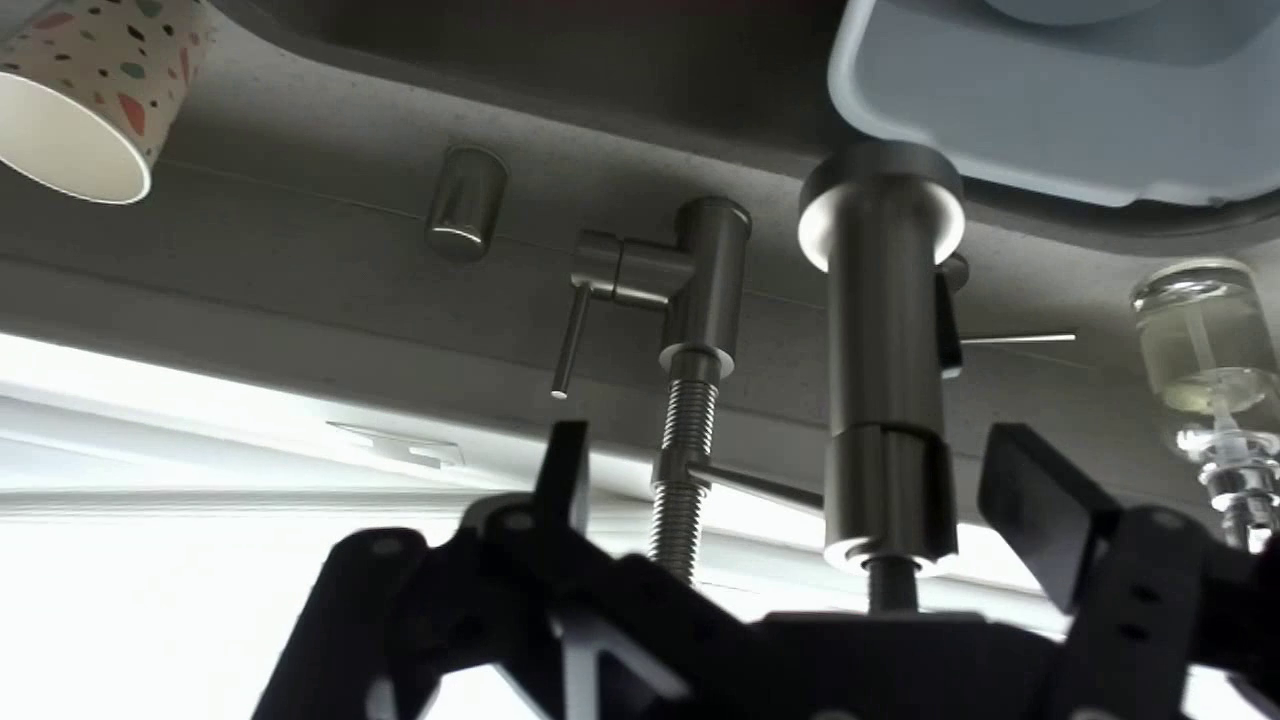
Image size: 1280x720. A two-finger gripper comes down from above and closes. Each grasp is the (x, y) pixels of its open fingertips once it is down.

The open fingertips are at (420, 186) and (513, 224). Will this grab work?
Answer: Yes

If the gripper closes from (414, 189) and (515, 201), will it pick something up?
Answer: Yes

